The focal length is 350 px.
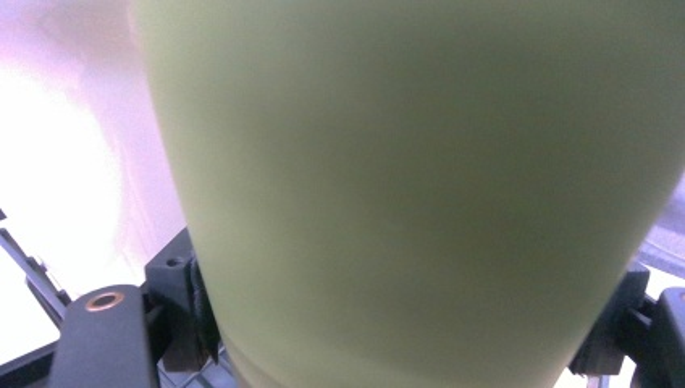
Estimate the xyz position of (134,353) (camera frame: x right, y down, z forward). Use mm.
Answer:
(-32, 25, 54)

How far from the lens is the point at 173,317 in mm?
71

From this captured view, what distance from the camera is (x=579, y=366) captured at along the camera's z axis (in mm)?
73

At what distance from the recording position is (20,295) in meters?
0.23

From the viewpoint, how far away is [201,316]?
0.240 feet

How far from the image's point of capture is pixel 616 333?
0.231ft

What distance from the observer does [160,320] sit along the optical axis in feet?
0.23

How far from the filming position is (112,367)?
2.03 inches

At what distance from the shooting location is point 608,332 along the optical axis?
7.0cm

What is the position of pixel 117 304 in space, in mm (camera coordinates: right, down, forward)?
(-41, 20, 64)

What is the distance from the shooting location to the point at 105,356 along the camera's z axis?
53 millimetres

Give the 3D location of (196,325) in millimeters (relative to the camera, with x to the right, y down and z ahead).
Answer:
(-30, 27, 72)
